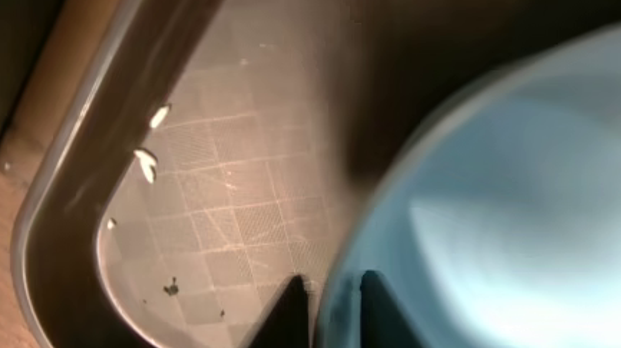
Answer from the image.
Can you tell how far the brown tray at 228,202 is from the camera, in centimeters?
approx. 13.0 centimeters

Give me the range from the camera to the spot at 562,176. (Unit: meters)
approx. 0.113 meters

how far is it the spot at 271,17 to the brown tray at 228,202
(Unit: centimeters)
approx. 5.1 centimeters

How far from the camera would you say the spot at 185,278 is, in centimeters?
approx. 14.1 centimeters

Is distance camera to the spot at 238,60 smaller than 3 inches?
no

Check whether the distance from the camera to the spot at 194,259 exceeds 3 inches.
yes

